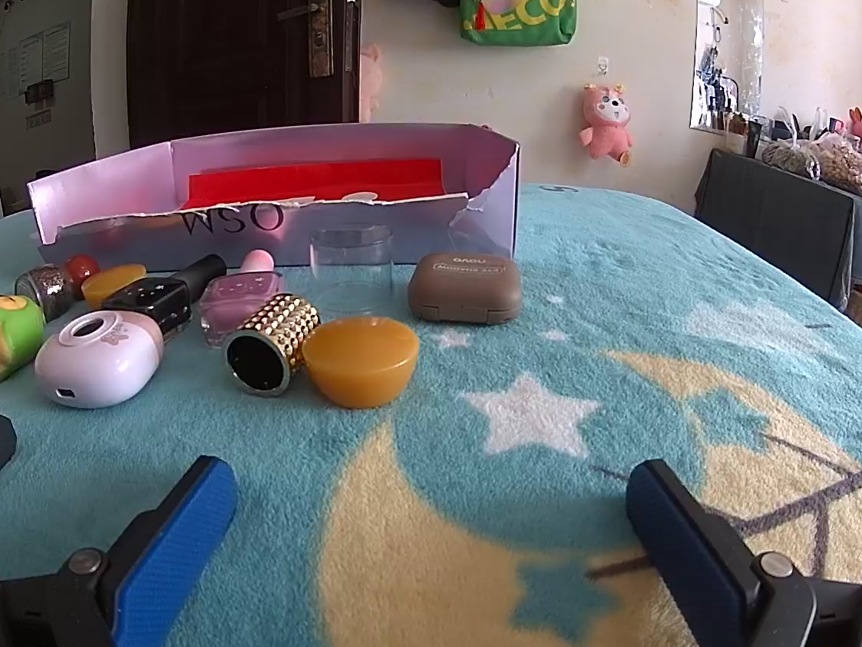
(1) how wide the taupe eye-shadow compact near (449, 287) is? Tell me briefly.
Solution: 47 mm wide.
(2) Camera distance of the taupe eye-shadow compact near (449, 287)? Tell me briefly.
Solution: Close to 191 mm.
